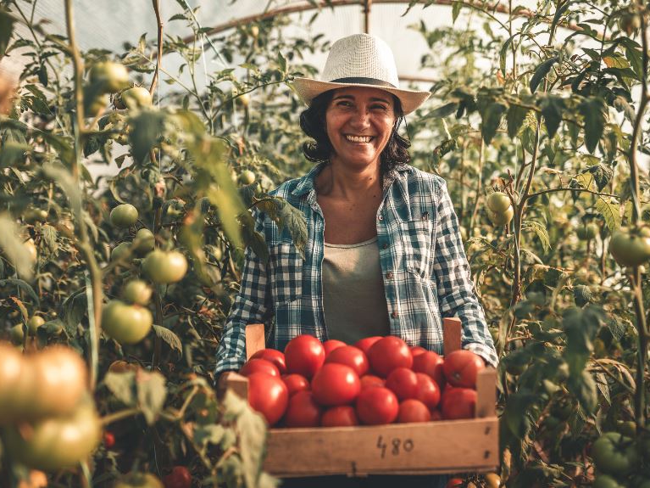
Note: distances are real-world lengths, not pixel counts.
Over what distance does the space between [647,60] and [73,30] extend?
1235mm

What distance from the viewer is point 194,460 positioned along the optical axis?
6.71ft

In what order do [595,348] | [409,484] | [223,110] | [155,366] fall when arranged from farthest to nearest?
[223,110] → [595,348] → [155,366] → [409,484]

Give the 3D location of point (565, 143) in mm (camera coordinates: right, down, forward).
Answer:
(1572, -653, 3522)

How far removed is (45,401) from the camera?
2.33ft

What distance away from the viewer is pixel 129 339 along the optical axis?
1.04 metres

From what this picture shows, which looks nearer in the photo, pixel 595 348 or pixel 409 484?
pixel 409 484

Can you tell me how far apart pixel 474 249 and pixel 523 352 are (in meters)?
1.71

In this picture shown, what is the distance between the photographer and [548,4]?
1981mm

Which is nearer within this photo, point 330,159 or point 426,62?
point 330,159

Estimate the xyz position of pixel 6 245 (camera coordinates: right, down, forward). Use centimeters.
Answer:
(-46, 0, 79)

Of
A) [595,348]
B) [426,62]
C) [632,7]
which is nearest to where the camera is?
[632,7]

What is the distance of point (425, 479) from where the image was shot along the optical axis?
5.17 feet

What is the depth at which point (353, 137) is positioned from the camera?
1994 millimetres

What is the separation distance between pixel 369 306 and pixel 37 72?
145 centimetres

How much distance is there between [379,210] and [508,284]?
137 centimetres

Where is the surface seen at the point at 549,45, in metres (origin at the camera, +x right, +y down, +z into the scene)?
(0.76, -0.67, 1.82)

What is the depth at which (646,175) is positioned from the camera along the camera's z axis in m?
1.52

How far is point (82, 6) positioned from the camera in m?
3.49

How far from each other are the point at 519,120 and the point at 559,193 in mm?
2742

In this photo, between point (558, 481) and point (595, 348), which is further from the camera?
point (595, 348)

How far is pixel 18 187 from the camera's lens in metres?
1.86

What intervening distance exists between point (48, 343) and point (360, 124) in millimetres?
1343
